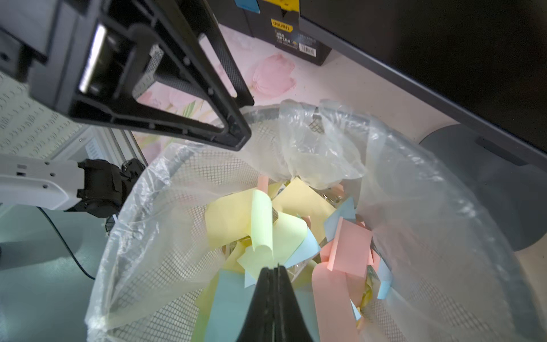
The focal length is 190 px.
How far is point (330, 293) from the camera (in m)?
0.198
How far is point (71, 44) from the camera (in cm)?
7.3
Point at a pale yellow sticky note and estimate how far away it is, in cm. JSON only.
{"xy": [228, 211], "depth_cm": 21.2}
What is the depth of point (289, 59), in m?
0.470
